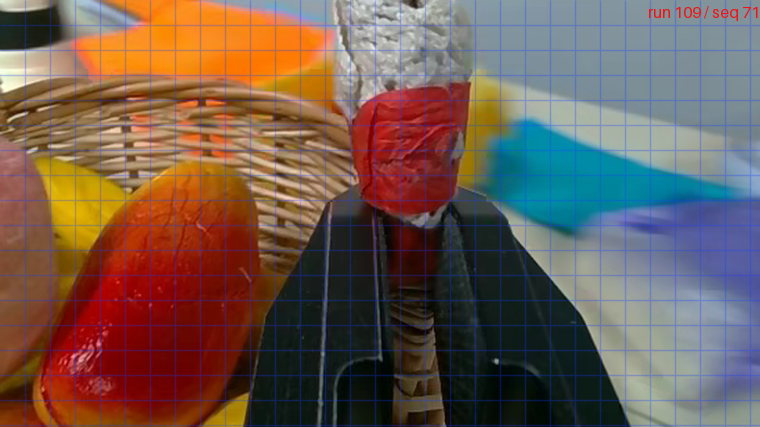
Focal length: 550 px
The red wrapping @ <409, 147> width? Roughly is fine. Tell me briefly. From the image, the width of the red wrapping @ <409, 147> is estimated at 15 mm.
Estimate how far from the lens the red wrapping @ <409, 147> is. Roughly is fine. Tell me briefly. From where the picture was taken, the red wrapping @ <409, 147> is about 72 mm away.
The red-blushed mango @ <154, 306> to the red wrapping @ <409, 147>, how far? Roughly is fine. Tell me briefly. The distance from the red-blushed mango @ <154, 306> to the red wrapping @ <409, 147> is 77 mm.
